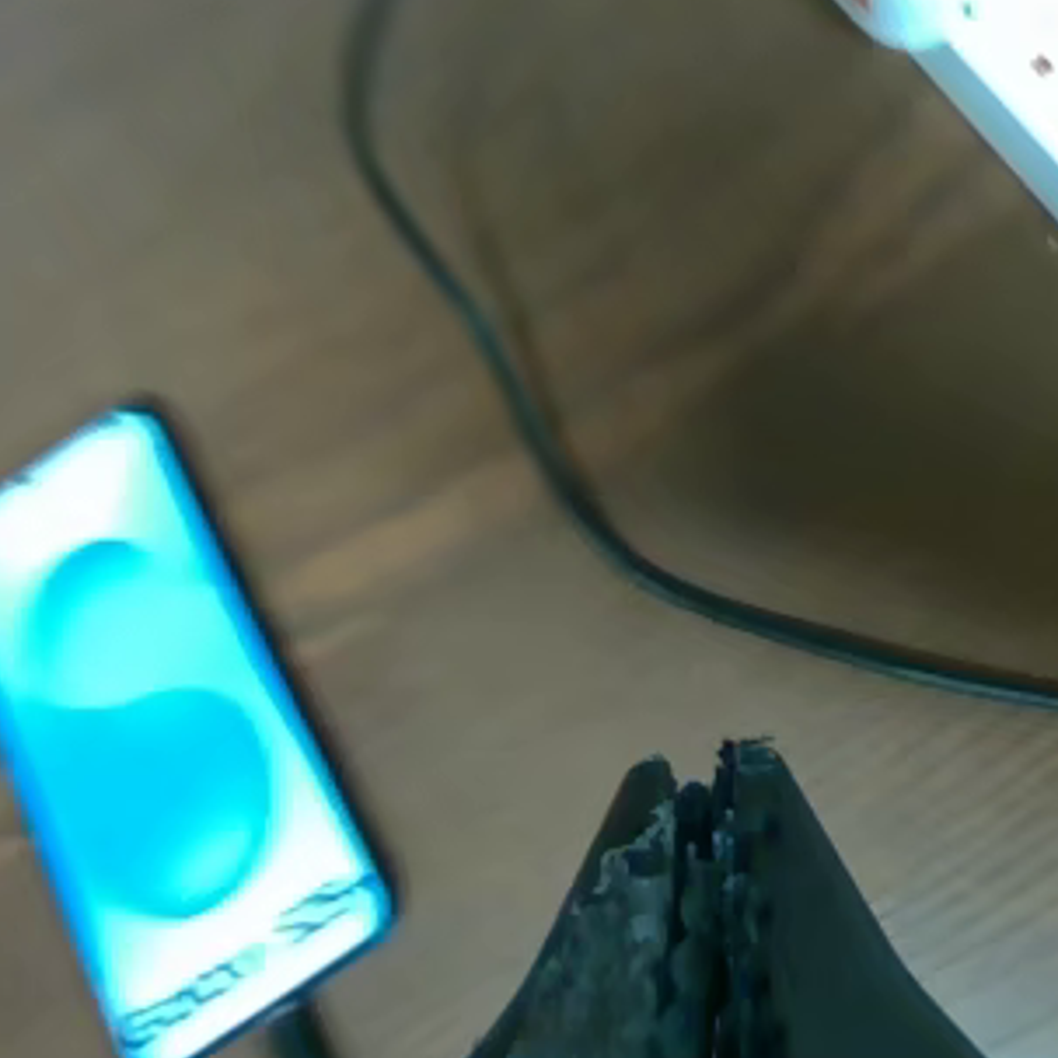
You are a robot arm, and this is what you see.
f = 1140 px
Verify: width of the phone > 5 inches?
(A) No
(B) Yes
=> (A) No
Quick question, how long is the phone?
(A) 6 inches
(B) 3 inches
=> (A) 6 inches
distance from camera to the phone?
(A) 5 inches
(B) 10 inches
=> (B) 10 inches
